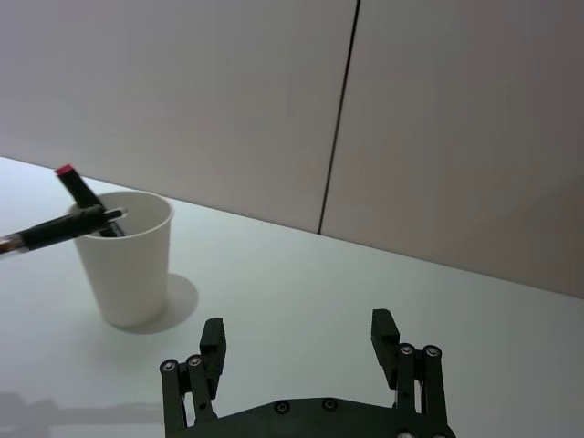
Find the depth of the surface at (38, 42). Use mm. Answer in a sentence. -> Seen from the camera, the surface at (38, 42) lies at a depth of 522 mm.
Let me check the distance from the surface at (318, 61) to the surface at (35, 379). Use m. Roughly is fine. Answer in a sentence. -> The surface at (35, 379) lies at a distance from the surface at (318, 61) of about 0.43 m.
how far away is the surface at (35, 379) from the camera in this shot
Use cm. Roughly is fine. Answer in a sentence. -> Measured from the camera, the surface at (35, 379) is 30 cm away.
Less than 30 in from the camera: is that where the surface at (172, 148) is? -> yep
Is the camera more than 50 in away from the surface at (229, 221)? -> nope
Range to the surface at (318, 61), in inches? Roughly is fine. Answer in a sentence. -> Measured from the camera, the surface at (318, 61) is 17 in away.
